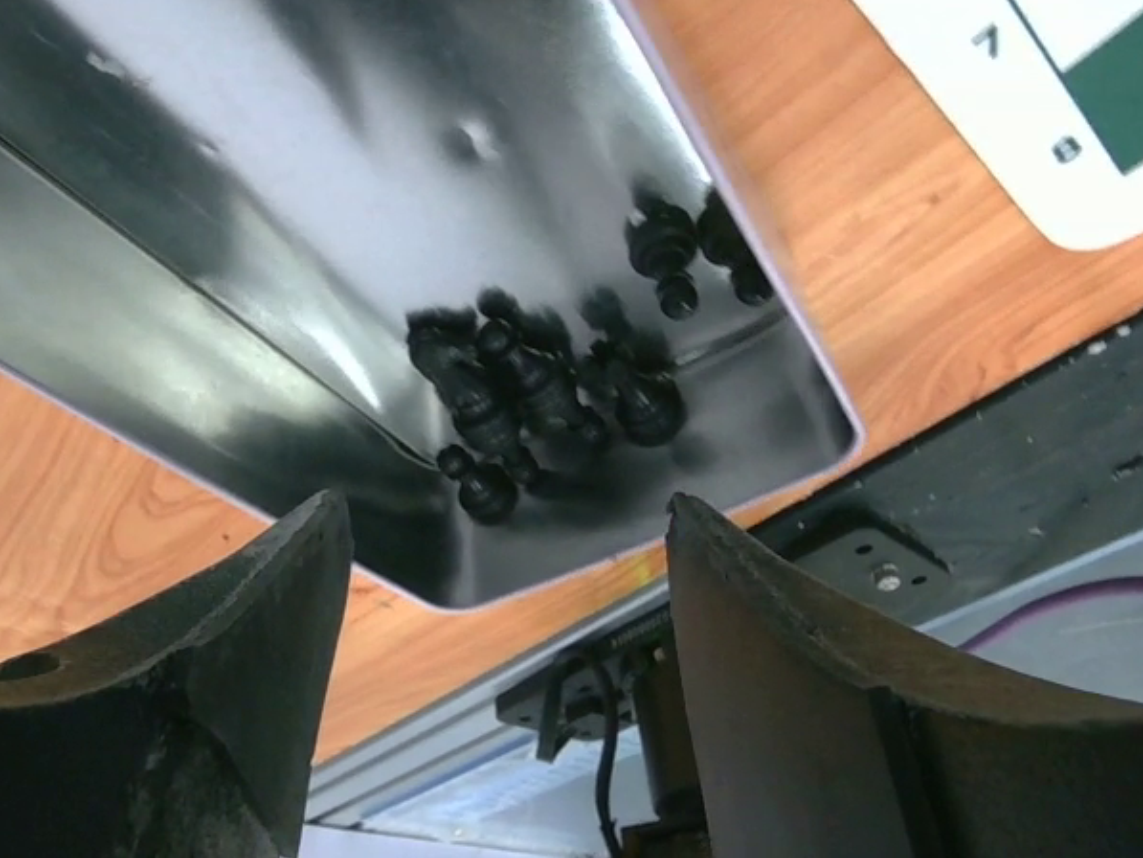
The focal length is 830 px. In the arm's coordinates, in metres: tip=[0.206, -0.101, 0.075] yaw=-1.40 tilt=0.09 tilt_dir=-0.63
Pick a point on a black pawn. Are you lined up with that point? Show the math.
Black pawn: at (487, 493)
Where the gripper would land: (493, 281)
Error right in the picture ≈ -0.002 m
Error up in the picture ≈ -0.058 m
Picture right, in the arm's axes = (cos(yaw), sin(yaw)) = (cos(-1.40), sin(-1.40)) = (0.170, -0.985)
Picture up, in the arm's axes = (-sin(yaw), cos(yaw)) = (0.985, 0.170)
Move = error right · picture right + error up · picture up = -0.002 · (0.170, -0.985) + (-0.058) · (0.985, 0.170) = (-0.057, -0.008) m
Target = tip + move = (0.206, -0.101) + (-0.057, -0.008) = (0.149, -0.109) m
Length of the move = √((-0.057)² + (-0.008)²) = 0.058 m
Lined up (within 0.02 m)? 0.058 ≥ 0.02, so no
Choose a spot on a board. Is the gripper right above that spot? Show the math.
Board: at (1113, 71)
Where the gripper would land: (493, 281)
Error right in the picture ≈ 0.126 m
Error up in the picture ≈ 0.048 m
Picture right, in the arm's axes = (cos(yaw), sin(yaw)) = (cos(-1.40), sin(-1.40)) = (0.170, -0.985)
Picture up, in the arm's axes = (-sin(yaw), cos(yaw)) = (0.985, 0.170)
Move = error right · picture right + error up · picture up = 0.126 · (0.170, -0.985) + 0.048 · (0.985, 0.170) = (0.069, -0.116) m
Target = tip + move = (0.206, -0.101) + (0.069, -0.116) = (0.275, -0.217) m
Length of the move = √(0.069² + (-0.116)²) = 0.135 m
Lined up (within 0.02 m)? 0.135 ≥ 0.02, so no
